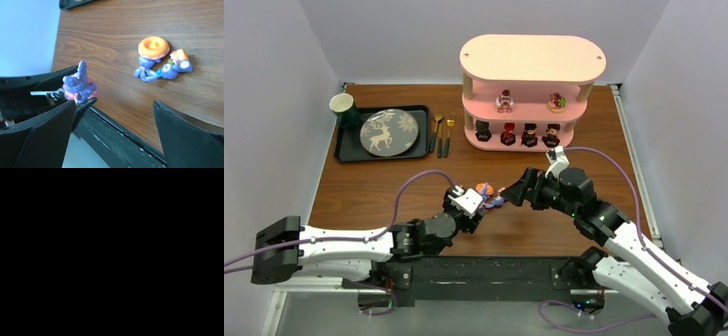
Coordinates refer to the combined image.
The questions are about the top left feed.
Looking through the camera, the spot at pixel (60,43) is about 0.650 metres away.
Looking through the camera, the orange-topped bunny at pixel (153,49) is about 0.273 metres away.
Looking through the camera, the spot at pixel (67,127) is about 0.124 metres away.
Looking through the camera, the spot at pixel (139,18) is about 0.340 metres away.
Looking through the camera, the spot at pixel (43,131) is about 0.083 metres away.
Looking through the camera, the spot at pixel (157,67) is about 0.299 metres away.
